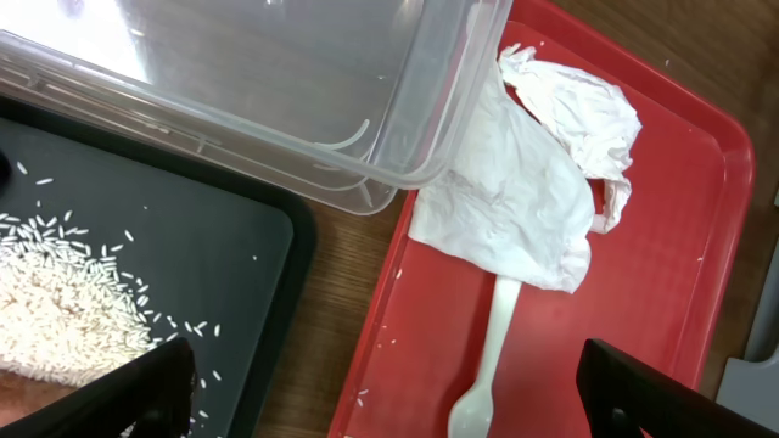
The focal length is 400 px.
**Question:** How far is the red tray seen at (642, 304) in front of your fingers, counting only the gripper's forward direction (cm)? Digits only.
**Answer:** 19.3

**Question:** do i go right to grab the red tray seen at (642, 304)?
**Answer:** yep

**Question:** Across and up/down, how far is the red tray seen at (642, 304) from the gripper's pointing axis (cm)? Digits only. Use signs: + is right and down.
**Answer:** [21.1, 13.5]

